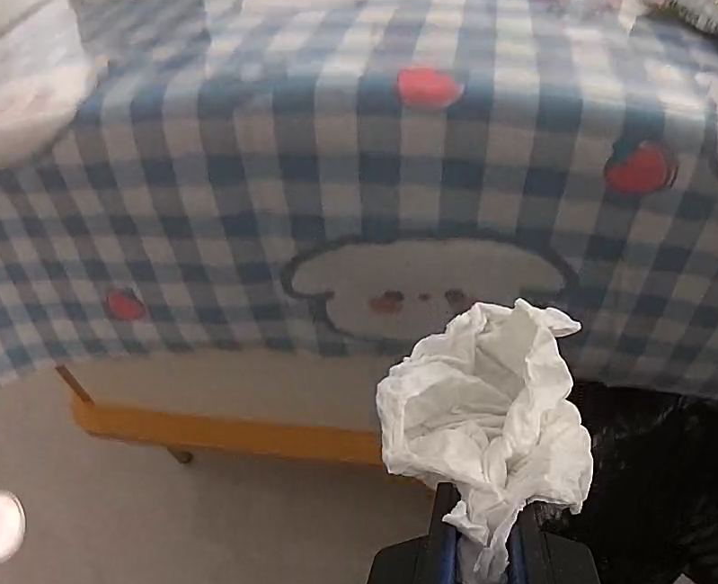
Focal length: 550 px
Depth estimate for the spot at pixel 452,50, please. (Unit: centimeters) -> ~19.1 cm
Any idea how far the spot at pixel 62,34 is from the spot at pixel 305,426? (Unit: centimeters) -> ~33.5 cm
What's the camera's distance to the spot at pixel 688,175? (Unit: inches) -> ~6.7 in
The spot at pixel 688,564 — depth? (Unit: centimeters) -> ~39.6 cm
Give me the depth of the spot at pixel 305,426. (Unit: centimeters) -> ~42.1 cm
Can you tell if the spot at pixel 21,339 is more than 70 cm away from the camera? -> no
